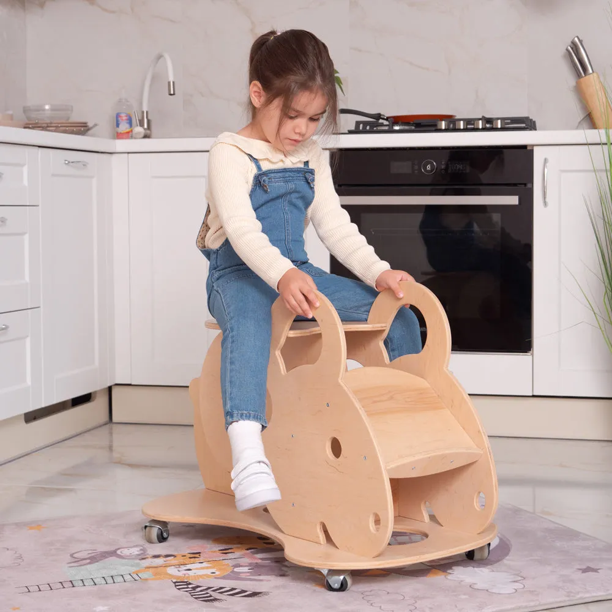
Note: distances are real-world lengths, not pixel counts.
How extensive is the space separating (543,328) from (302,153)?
173 centimetres

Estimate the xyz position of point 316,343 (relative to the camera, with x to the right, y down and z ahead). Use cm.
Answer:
(2, 7, 325)

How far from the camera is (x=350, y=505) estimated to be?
9.20 feet

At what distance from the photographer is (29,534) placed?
3472mm

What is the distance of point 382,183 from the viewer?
17.0ft

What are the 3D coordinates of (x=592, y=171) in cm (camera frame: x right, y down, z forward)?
(86, -40, 498)

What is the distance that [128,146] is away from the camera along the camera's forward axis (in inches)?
213

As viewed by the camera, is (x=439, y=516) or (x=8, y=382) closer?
(x=439, y=516)

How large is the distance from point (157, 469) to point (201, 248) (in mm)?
1095

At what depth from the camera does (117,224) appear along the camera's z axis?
551 cm

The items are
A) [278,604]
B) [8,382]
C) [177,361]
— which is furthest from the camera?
[177,361]

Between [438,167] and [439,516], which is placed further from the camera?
[438,167]

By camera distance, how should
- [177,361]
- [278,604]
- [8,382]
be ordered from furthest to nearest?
[177,361]
[8,382]
[278,604]

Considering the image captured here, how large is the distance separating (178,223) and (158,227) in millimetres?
75

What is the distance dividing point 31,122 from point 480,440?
2.89m

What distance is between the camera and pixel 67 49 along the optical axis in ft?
21.4

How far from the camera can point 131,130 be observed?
598 centimetres

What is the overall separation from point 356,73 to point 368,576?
345cm

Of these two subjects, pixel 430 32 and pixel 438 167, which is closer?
pixel 438 167

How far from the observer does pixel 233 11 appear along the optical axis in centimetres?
628

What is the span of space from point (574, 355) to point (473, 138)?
28.5 inches

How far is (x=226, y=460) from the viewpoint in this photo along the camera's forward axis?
11.2 feet

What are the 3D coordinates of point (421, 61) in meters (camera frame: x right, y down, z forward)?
(0.42, -0.89, 6.07)
